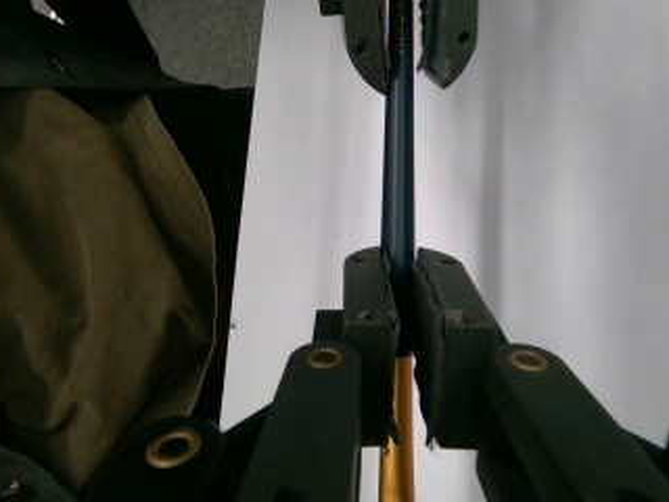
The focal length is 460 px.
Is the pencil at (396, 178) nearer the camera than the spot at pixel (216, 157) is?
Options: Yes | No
Yes

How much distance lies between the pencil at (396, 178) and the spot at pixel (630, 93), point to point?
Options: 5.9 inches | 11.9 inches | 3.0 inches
5.9 inches

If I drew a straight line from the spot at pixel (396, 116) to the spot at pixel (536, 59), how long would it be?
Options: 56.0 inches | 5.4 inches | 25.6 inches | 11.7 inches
5.4 inches

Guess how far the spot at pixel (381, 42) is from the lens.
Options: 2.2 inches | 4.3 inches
4.3 inches

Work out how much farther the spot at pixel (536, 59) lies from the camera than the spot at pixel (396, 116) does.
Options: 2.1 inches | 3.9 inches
3.9 inches

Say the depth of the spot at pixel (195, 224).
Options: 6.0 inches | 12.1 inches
12.1 inches

